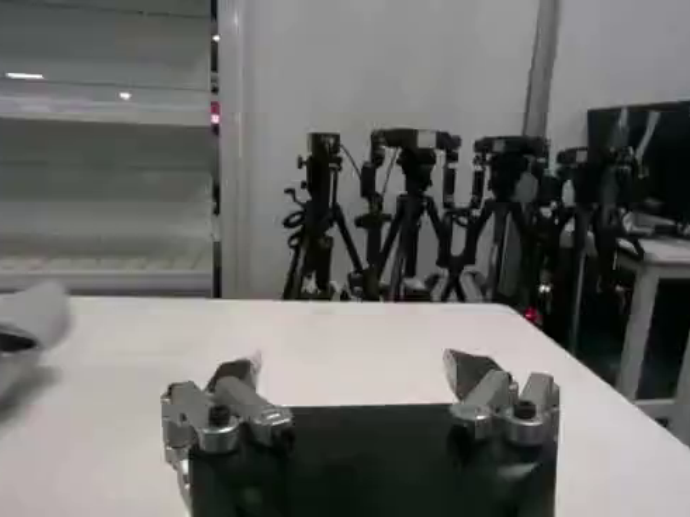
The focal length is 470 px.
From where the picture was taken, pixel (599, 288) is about 128.5 cm away.
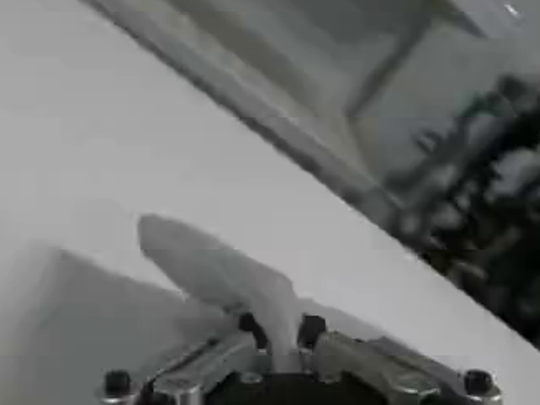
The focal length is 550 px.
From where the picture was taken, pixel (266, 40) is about 128.2 cm away.
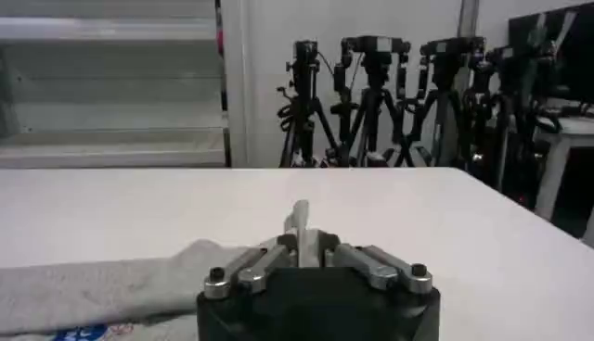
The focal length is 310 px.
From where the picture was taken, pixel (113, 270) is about 28.0 cm away.
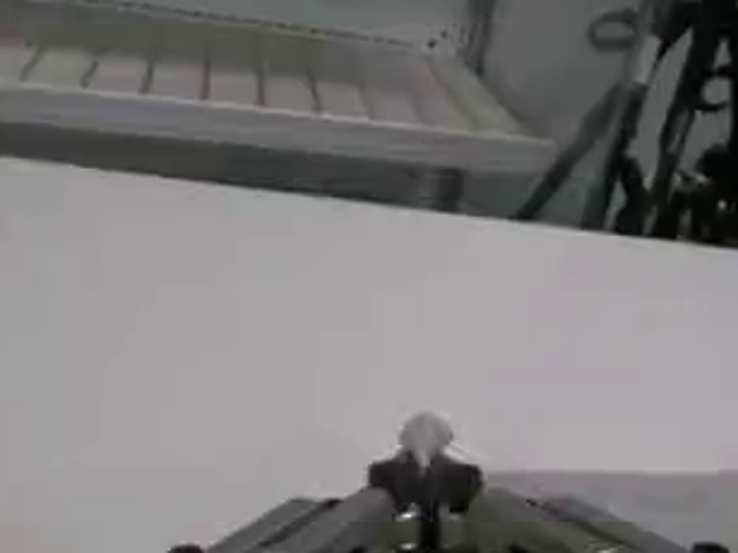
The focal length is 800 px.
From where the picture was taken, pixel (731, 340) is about 39.3 cm away.
